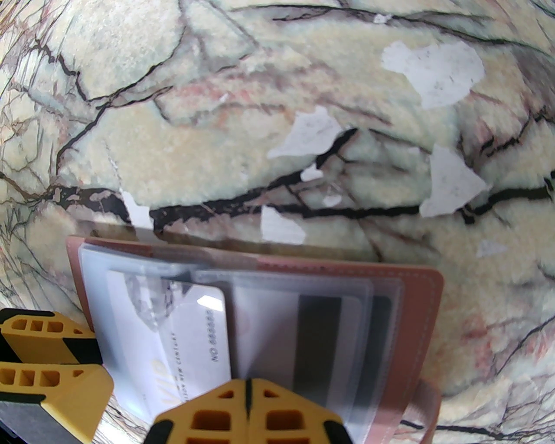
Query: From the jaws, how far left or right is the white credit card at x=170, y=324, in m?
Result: left: 0.033
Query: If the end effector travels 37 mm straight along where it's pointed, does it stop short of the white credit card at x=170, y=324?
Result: no
